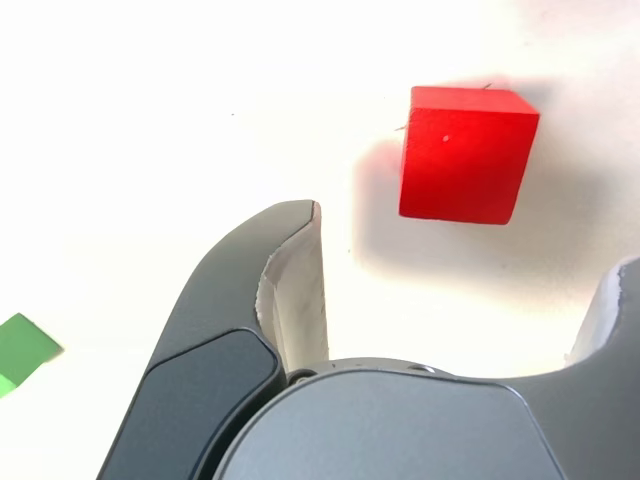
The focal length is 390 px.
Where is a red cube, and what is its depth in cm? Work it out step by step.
Position in the image: (470, 135)
Opposite edges: (404, 149), (526, 159)
Size in the image = √((526 − 404)² + (159 − 149)²) = 122 px
Actual size ≈ 4.0 cm
Distance = focal length × actual size / size in the image = 390 × 4.0 / 122 = 12.8 cm
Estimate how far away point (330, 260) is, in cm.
21.3
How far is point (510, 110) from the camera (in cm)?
12.6
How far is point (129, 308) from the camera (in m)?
0.267
